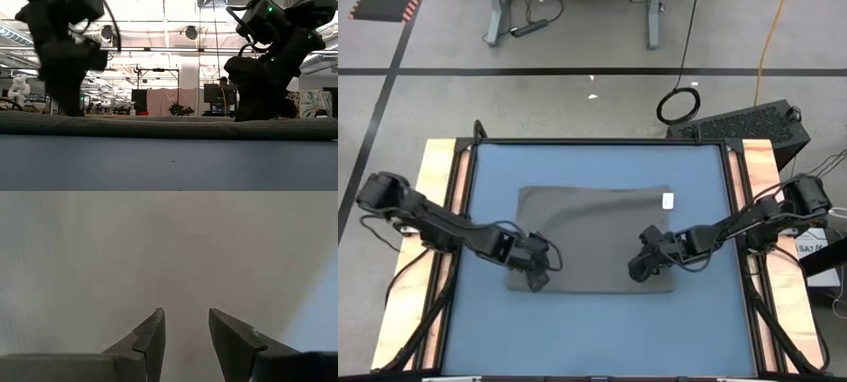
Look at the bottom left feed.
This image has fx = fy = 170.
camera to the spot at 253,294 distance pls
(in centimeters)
about 14.6 centimeters

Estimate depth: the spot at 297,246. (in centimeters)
about 15.1 centimeters

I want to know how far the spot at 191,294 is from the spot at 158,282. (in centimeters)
about 2.9 centimeters

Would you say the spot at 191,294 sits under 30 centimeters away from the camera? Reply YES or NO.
YES

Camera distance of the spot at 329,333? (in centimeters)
about 15.7 centimeters

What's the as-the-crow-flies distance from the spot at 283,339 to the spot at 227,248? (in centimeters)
about 9.6 centimeters

